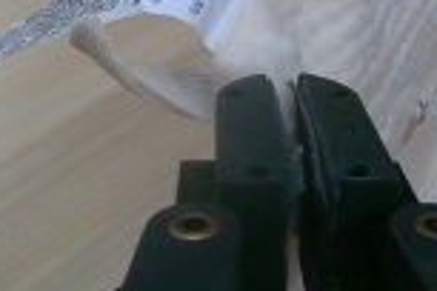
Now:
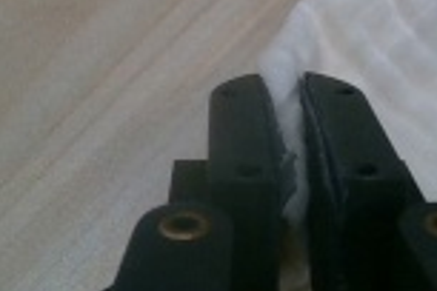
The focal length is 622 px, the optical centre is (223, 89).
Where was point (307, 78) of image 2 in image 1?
on the gripper
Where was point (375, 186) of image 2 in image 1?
on the gripper
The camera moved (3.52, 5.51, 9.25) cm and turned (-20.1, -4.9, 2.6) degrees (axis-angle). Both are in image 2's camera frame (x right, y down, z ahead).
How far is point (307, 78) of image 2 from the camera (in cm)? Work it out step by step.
In image 1: it moves with the camera, so can't triangulate
Depth ≈ 9.7 cm
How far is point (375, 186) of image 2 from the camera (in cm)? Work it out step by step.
In image 1: it moves with the camera, so can't triangulate
Depth ≈ 7.2 cm
